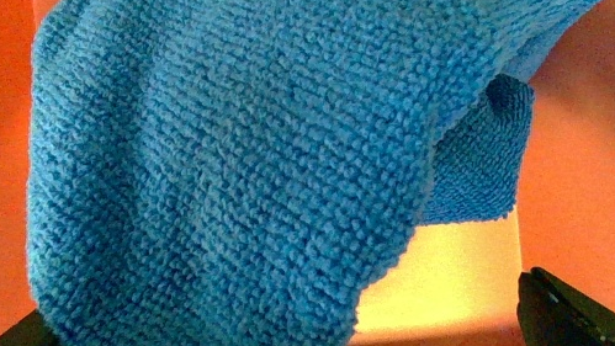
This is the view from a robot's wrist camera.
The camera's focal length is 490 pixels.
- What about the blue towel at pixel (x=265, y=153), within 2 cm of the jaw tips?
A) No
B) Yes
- A
